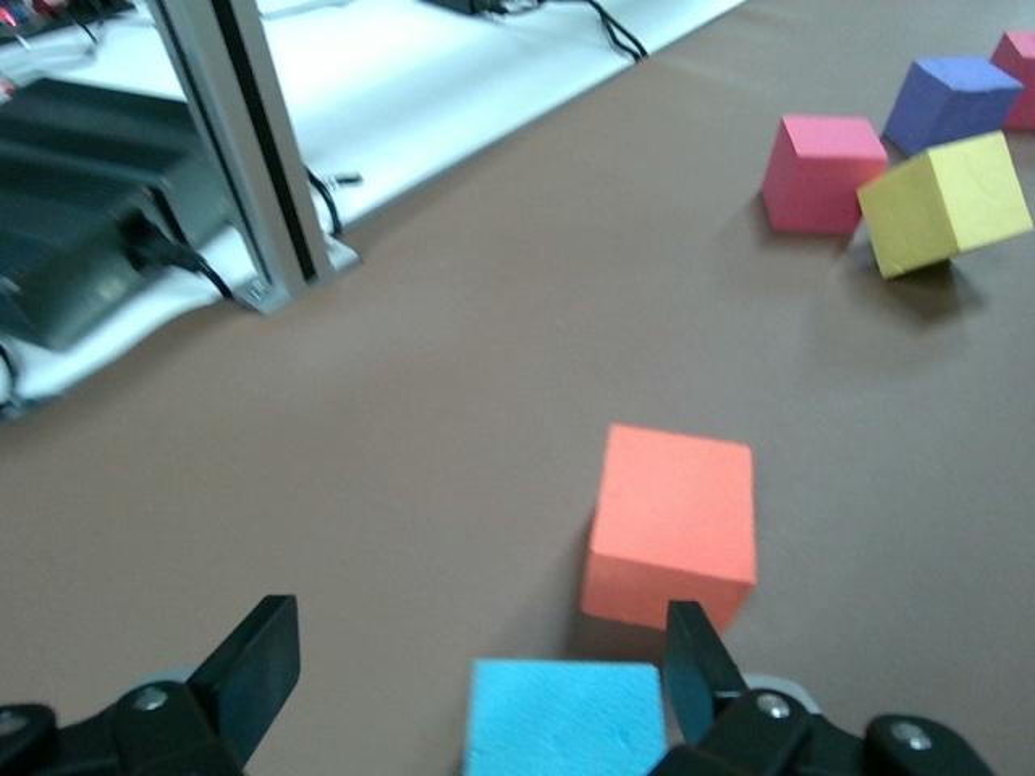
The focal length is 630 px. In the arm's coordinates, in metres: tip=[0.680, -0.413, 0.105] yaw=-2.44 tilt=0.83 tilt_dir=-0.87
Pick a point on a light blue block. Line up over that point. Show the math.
Light blue block: at (544, 718)
Where the gripper would land: (493, 691)
Gap right in the picture ≈ 0.016 m
Gap up in the picture ≈ -0.008 m
Picture right, in the arm's axes = (cos(yaw), sin(yaw)) = (cos(-2.44), sin(-2.44)) = (-0.764, -0.645)
Picture up, in the arm's axes = (-sin(yaw), cos(yaw)) = (0.645, -0.764)
Move = gap right × picture right + gap up × picture up = 0.016 × (-0.764, -0.645) + (-0.008) × (0.645, -0.764) = (-0.017, -0.004) m
Target = tip + move = (0.680, -0.413) + (-0.017, -0.004) = (0.663, -0.417) m
Length of the move = √((-0.017)² + (-0.004)²) = 0.017 m
Lined up to begin with (within 0.02 m)? 0.017 < 0.02, so yes
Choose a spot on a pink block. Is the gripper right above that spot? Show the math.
Pink block: at (825, 157)
Where the gripper would land: (493, 691)
Gap right in the picture ≈ 0.220 m
Gap up in the picture ≈ 0.336 m
Picture right, in the arm's axes = (cos(yaw), sin(yaw)) = (cos(-2.44), sin(-2.44)) = (-0.764, -0.645)
Picture up, in the arm's axes = (-sin(yaw), cos(yaw)) = (0.645, -0.764)
Move = gap right × picture right + gap up × picture up = 0.220 × (-0.764, -0.645) + 0.336 × (0.645, -0.764) = (0.049, -0.399) m
Target = tip + move = (0.680, -0.413) + (0.049, -0.399) = (0.729, -0.812) m
Length of the move = √(0.049² + (-0.399)²) = 0.402 m
Lined up (within 0.02 m)? 0.402 ≥ 0.02, so no
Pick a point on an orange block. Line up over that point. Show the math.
Orange block: at (673, 524)
Where the gripper would land: (493, 691)
Gap right in the picture ≈ 0.067 m
Gap up in the picture ≈ 0.060 m
Picture right, in the arm's axes = (cos(yaw), sin(yaw)) = (cos(-2.44), sin(-2.44)) = (-0.764, -0.645)
Picture up, in the arm's axes = (-sin(yaw), cos(yaw)) = (0.645, -0.764)
Move = gap right × picture right + gap up × picture up = 0.067 × (-0.764, -0.645) + 0.060 × (0.645, -0.764) = (-0.012, -0.089) m
Target = tip + move = (0.680, -0.413) + (-0.012, -0.089) = (0.668, -0.502) m
Length of the move = √((-0.012)² + (-0.089)²) = 0.090 m
Lined up to begin with (within 0.02 m)? 0.090 ≥ 0.02, so no
